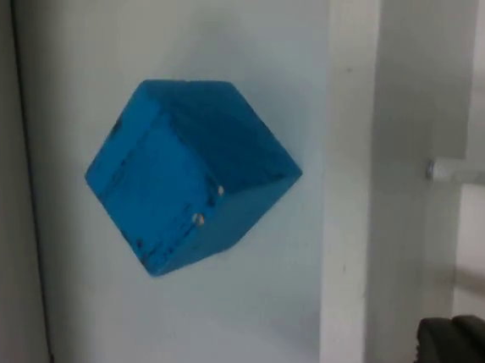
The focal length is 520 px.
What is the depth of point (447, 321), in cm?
11.5
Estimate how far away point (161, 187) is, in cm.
18.1
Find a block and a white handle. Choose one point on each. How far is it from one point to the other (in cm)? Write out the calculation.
Block: at (190, 173), depth ≈ 17.1 cm
White handle: at (473, 173), depth ≈ 15.8 cm
Offset across the image ≈ 8.7 cm
Depth offset = 17.1 − 15.8 = 1.3 cm
Total distance = √(offset across the image² + depth offset²) = √(8.7² + 1.3²) = 8.8 cm
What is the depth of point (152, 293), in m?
0.278
